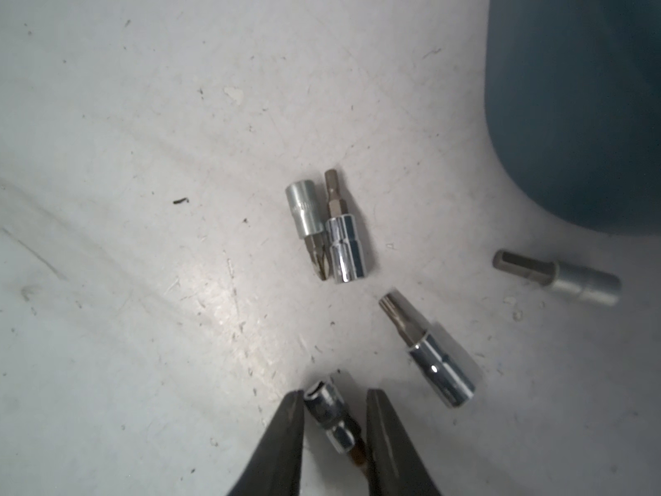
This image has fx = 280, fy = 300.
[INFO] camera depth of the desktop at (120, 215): 115 mm
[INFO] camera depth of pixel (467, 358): 94 mm
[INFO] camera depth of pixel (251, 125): 110 mm
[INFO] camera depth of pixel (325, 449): 98 mm
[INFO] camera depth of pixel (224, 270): 108 mm
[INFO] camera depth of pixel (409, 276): 98 mm
